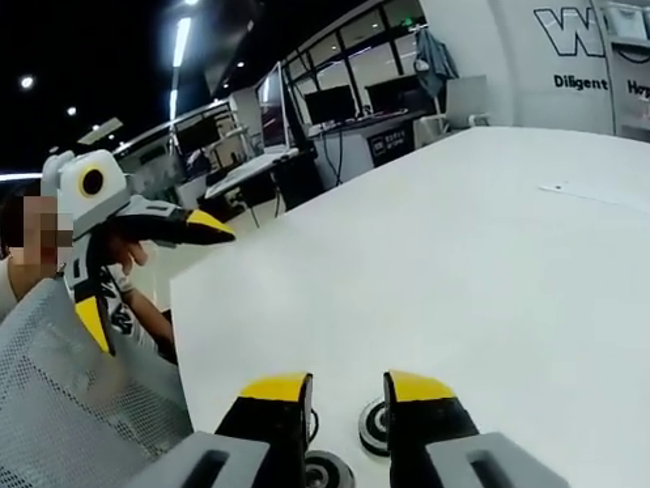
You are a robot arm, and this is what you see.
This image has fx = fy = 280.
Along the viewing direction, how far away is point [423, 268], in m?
Around 0.297m.
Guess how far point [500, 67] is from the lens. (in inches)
About 62.6in.
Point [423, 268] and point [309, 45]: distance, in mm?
Somewhere around 4916mm.
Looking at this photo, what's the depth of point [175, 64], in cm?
Estimated at 267.8cm.
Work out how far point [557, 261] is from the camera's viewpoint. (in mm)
About 219mm from the camera.
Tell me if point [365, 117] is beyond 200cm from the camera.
yes
